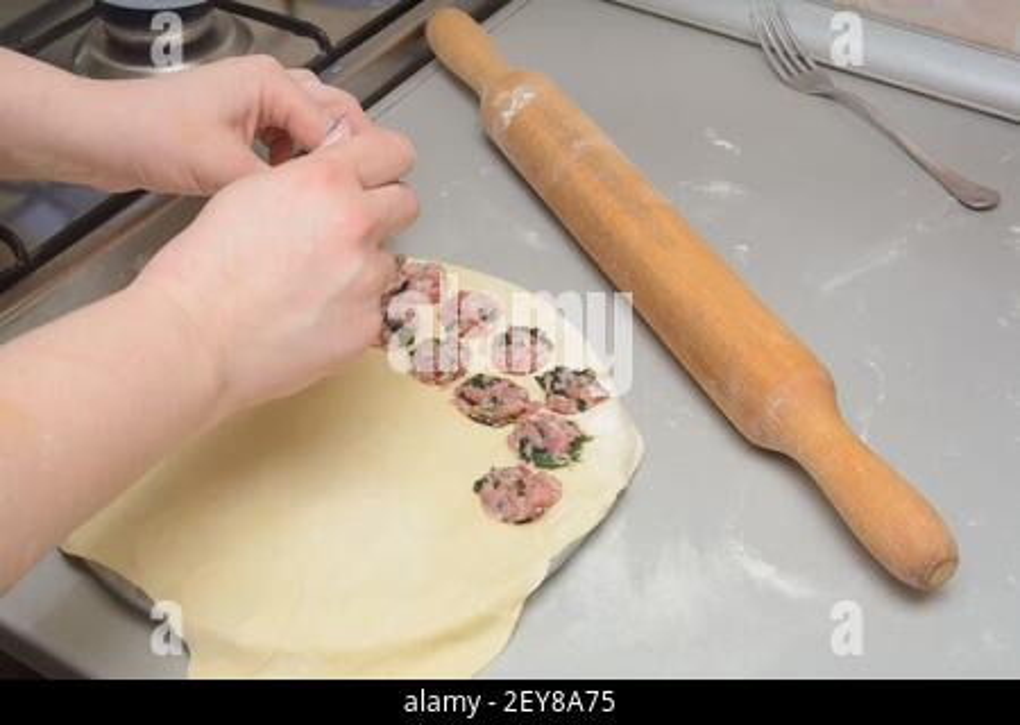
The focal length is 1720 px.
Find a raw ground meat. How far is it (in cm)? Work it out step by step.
Position in the image: (517, 495)
Endpoints: (477, 492), (561, 492)
Size in the image = 561 - 477 = 84 px
True size: about 4.0 cm
Distance from the camera = focal length * true size / size in the image = 1720 * 4.0 / 84 = 81.9 cm
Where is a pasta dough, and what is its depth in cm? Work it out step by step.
Position in the image: (354, 522)
Endpoints: (73, 553), (640, 445)
Size in the image = sqrt((640 - 73)^2 + (553 - 445)^2) = 577 px
True size: about 27.0 cm
Distance from the camera = focal length * true size / size in the image = 1720 * 27.0 / 577 = 80.5 cm
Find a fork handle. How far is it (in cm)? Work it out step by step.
Position in the image: (923, 159)
Endpoints: (835, 89), (993, 207)
Size in the image = sqrt((993 - 835)^2 + (207 - 89)^2) = 197 px
True size: about 11.7 cm
Distance from the camera = focal length * true size / size in the image = 1720 * 11.7 / 197 = 102.2 cm
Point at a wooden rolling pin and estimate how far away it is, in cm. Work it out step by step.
Position in the image: (697, 304)
Endpoints: (438, 14), (946, 576)
Size in the image = sqrt((946 - 438)^2 + (576 - 14)^2) = 758 px
True size: about 39.1 cm
Distance from the camera = focal length * true size / size in the image = 1720 * 39.1 / 758 = 88.7 cm
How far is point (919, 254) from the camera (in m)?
0.982
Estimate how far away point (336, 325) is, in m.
0.792
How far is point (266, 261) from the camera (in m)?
0.763
